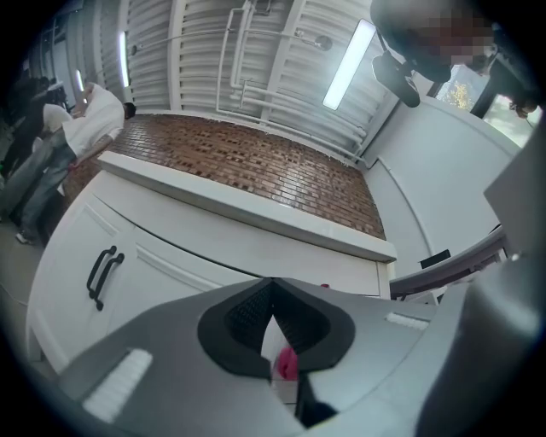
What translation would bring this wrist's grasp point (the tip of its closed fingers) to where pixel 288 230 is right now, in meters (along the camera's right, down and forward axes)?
(0.023, -0.027, 0.146)

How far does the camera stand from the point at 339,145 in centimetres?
193.0

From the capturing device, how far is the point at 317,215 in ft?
3.348

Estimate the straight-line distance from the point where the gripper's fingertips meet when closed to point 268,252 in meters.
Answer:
0.136

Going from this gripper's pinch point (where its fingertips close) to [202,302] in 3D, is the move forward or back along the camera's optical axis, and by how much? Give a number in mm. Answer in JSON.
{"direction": "back", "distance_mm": 52}

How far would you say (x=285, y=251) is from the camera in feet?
0.832

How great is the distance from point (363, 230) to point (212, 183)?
1.301 metres

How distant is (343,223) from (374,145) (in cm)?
163.6

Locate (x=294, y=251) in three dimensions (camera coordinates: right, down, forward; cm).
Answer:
(4.4, 7.1, 25.8)

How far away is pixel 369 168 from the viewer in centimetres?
164.9

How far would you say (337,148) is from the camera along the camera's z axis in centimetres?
177.7

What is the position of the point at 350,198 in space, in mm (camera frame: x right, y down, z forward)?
(848, -204, 1295)

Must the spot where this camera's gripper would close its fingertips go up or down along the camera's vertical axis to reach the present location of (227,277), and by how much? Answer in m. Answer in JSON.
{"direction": "down", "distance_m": 0.050}

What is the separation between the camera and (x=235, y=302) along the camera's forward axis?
0.210 feet

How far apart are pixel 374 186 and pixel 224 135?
2088 millimetres

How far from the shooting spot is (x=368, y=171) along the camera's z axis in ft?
5.496

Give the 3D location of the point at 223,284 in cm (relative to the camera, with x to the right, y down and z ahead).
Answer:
(-8.2, 11.2, 19.1)

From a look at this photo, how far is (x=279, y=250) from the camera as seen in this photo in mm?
252

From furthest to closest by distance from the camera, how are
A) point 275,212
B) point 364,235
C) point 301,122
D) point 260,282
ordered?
point 301,122 > point 364,235 > point 275,212 > point 260,282

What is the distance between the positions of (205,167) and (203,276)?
3.549 feet

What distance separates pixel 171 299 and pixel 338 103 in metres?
2.174

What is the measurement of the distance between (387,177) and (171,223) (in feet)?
6.694

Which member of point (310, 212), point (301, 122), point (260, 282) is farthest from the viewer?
point (301, 122)

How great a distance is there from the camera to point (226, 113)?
1.649m

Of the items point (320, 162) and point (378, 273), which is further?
point (320, 162)

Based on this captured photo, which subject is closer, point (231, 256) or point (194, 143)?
point (231, 256)

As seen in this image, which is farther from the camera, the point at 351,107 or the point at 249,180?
the point at 351,107
